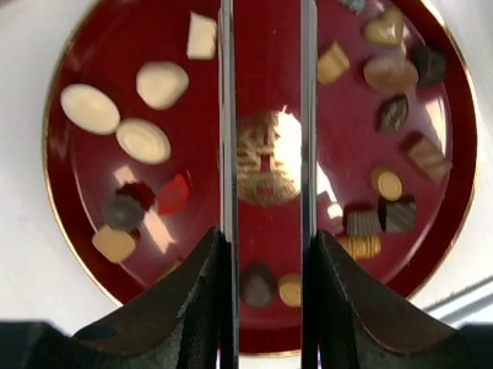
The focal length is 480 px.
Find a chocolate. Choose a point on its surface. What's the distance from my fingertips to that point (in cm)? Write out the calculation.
Where the fingertips would meet: at (268, 240), depth ≈ 14.9 cm
Chocolate: at (394, 110), depth ≈ 33.7 cm
Ahead = object depth - fingertip depth = 33.7 - 14.9 = 18.8 cm
Right of the fingertips ≈ 8.4 cm
Down from the fingertips ≈ -6.8 cm
Total distance = √(ahead² + right² + down²) = √(18.8² + 8.4² + (-6.8)²) = 21.7 cm
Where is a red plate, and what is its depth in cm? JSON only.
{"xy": [137, 26], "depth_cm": 32.5}
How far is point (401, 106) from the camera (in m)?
0.337
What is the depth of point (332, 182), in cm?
36.0
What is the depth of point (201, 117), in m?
0.343
